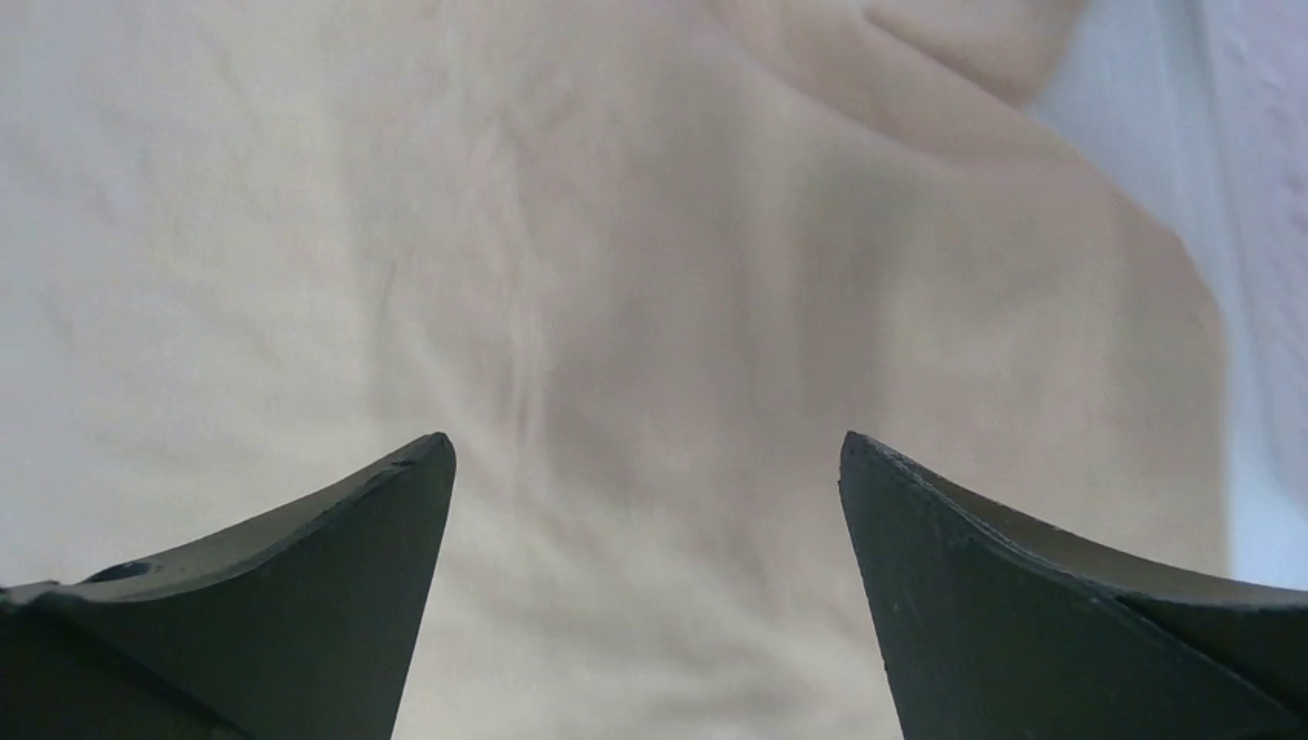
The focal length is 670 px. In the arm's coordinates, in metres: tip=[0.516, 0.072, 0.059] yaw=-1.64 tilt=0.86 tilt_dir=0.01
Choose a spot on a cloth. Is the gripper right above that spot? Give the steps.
Cloth: pixel (642, 239)
Spot straight below the gripper: (661, 428)
Error right in the picture: about -0.005 m
Error up in the picture: about 0.054 m
Picture right, in the arm's axes = (cos(yaw), sin(yaw)) = (cos(-1.64), sin(-1.64)) = (-0.069, -0.998)
Picture up, in the arm's axes = (-sin(yaw), cos(yaw)) = (0.998, -0.069)
Move = error right * picture right + error up * picture up = -0.005 * (-0.069, -0.998) + 0.054 * (0.998, -0.069) = (0.054, 0.001) m
Target = tip + move = (0.516, 0.072) + (0.054, 0.001) = (0.570, 0.073) m
Length of the move = sqrt(0.054^2 + 0.001^2) = 0.054 m
Lined up (within 0.02 m)? 0.054 >= 0.02, so no
